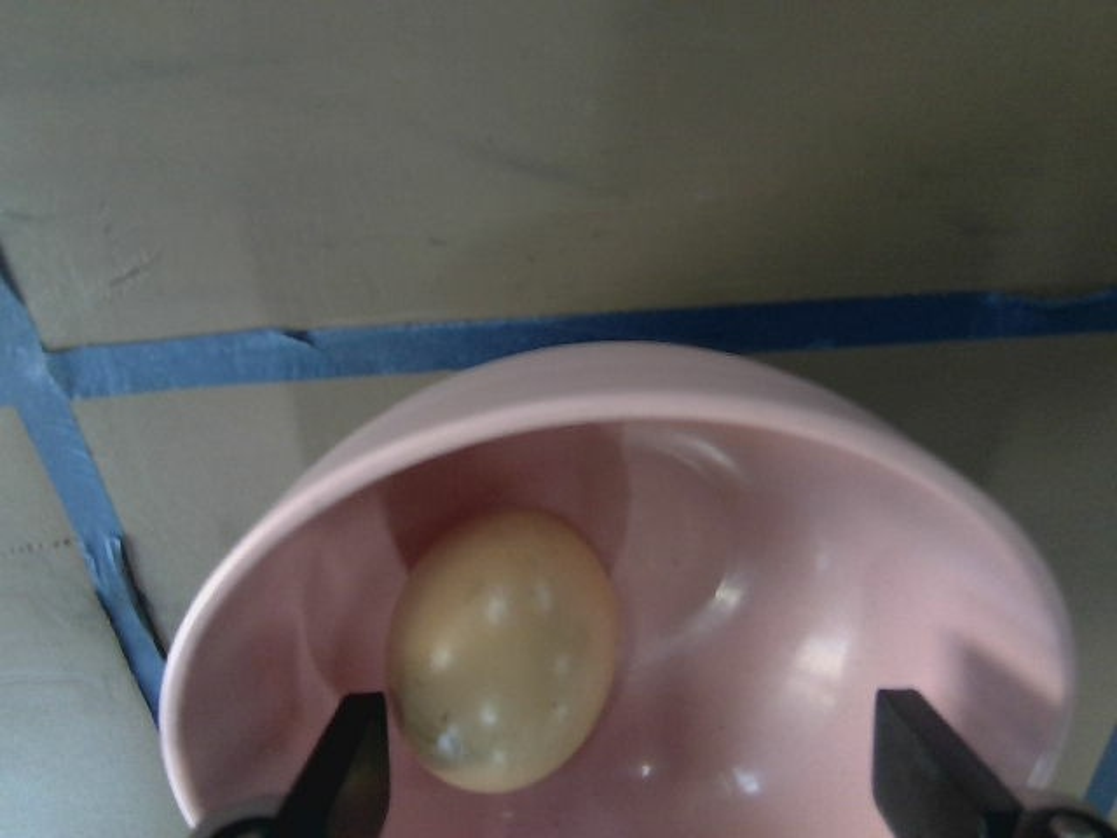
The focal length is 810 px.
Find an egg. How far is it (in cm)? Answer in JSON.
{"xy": [507, 624], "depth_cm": 13.9}
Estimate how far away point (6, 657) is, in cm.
18.2
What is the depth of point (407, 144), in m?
0.13
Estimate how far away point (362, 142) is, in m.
0.13
